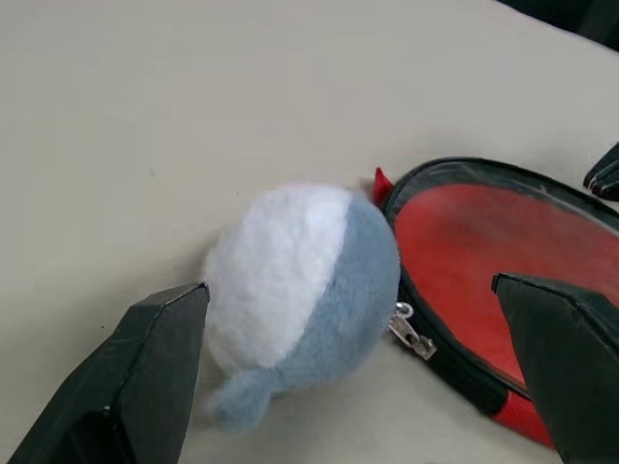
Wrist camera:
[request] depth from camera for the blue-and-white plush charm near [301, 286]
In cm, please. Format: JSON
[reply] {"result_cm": 12.1}
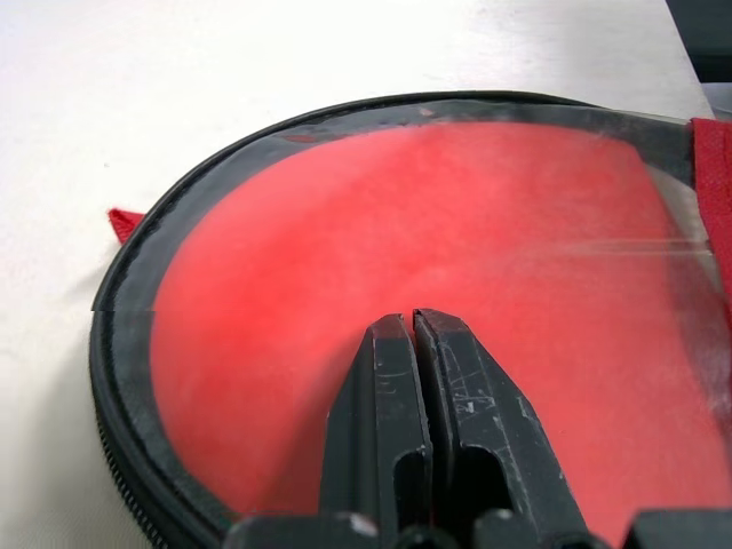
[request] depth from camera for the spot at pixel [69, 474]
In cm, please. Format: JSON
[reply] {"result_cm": 9.9}
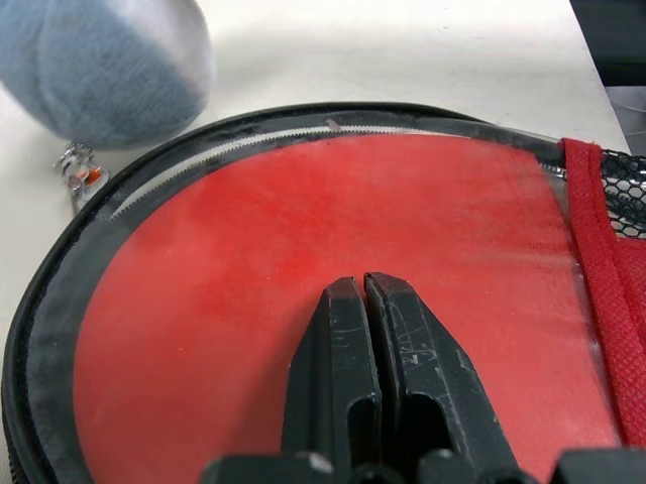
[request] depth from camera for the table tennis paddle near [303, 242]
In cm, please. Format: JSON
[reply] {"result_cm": 11.9}
